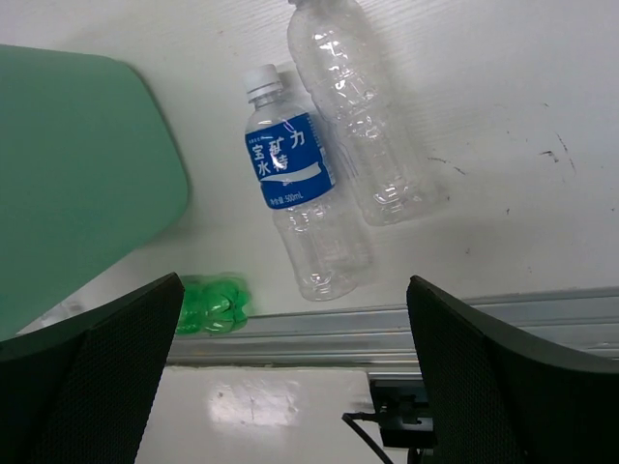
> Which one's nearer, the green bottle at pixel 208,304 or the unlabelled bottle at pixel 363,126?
the unlabelled bottle
